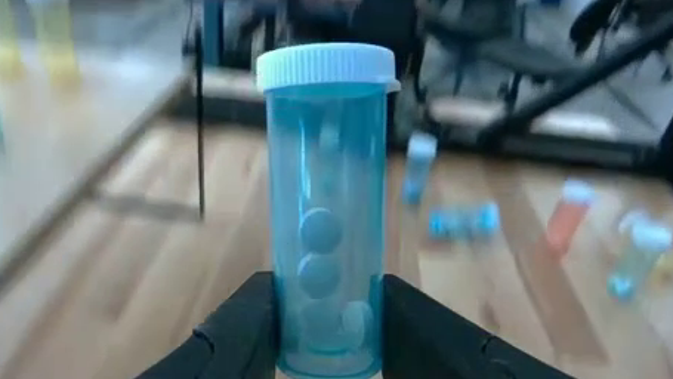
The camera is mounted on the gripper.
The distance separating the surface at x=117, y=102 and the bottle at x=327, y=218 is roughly 9.9 inches.
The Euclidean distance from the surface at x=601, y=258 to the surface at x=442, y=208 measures 5.9 inches.
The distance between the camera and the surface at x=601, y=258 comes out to 18.3 inches.
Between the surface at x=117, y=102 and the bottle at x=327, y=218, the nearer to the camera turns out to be the bottle at x=327, y=218.
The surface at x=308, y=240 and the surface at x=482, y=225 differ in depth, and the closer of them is the surface at x=308, y=240.
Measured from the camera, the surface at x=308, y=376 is 3.6 inches away.
